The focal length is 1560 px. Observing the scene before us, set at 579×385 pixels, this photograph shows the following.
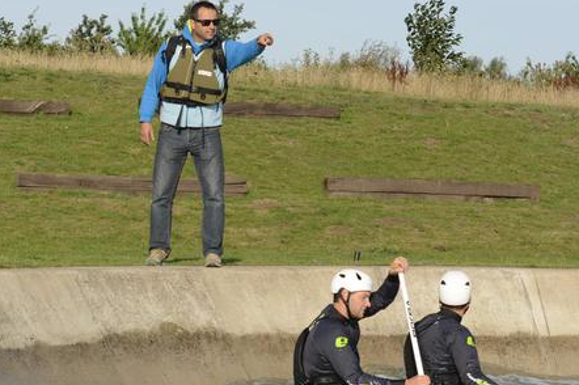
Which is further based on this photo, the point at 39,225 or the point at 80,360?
the point at 39,225

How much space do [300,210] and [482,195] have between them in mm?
3658

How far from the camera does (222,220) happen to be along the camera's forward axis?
1755cm

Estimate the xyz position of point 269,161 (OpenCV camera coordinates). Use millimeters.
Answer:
(-372, -563, 28601)

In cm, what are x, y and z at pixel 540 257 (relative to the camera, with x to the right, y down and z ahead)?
(355, 92, 2221)

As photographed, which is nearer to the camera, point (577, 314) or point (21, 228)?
point (577, 314)

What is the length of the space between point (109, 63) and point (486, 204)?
1350 centimetres

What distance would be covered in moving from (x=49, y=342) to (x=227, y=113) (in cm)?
1684

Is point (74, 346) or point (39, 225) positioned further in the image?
point (39, 225)

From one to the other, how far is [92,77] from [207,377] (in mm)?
19680

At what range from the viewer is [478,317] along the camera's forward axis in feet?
57.1

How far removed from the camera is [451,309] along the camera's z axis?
14.0 metres

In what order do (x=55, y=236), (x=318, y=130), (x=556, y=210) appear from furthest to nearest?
(x=318, y=130) → (x=556, y=210) → (x=55, y=236)

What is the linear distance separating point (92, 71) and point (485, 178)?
456 inches

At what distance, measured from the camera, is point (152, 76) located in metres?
17.5

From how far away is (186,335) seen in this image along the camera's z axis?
16.2 m

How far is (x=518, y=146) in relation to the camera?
3148 cm

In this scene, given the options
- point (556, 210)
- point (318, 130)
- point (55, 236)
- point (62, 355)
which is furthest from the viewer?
point (318, 130)

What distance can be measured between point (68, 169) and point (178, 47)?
10.1 m

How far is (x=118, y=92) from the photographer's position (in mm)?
33322

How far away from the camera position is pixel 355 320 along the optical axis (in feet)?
45.4

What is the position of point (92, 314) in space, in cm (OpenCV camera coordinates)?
(-198, 123, 1569)

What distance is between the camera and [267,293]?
1693 cm
